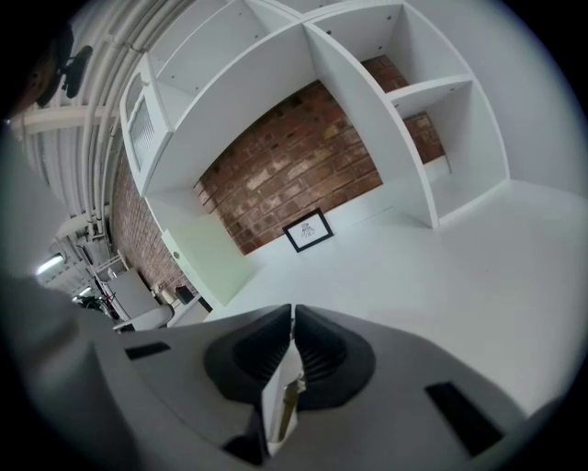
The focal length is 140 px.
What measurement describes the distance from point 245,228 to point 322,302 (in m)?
0.55

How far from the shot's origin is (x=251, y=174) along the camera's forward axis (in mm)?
560

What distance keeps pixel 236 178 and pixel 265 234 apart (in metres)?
0.30

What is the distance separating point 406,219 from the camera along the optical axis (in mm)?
301

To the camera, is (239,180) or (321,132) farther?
(239,180)

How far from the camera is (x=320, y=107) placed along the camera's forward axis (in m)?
0.41

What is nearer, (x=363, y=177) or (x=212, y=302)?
(x=212, y=302)

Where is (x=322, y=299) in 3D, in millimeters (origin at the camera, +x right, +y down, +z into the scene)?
(48, 117, 240)

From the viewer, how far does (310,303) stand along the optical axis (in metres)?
0.25

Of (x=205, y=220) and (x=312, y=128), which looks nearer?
(x=312, y=128)

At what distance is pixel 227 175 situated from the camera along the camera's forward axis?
1.911 feet

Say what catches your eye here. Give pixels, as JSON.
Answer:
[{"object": "clip", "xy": [286, 404]}]

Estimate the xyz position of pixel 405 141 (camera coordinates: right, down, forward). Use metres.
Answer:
(0.184, -0.160, 0.171)

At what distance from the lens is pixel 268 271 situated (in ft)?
1.69

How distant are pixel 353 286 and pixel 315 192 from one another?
0.41 m

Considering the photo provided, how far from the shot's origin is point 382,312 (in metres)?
0.15

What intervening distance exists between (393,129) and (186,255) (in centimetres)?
62.3

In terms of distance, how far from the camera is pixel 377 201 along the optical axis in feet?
1.38
